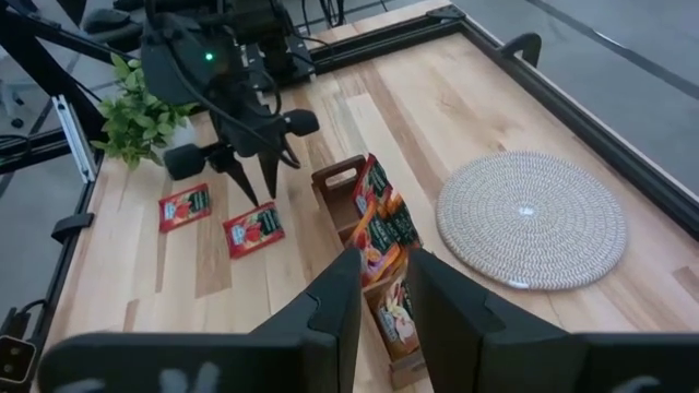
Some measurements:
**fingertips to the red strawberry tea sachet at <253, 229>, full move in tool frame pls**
Left: 14.0 cm, then down: 14.8 cm, then forward: 33.0 cm.

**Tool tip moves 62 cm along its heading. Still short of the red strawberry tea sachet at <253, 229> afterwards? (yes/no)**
No.

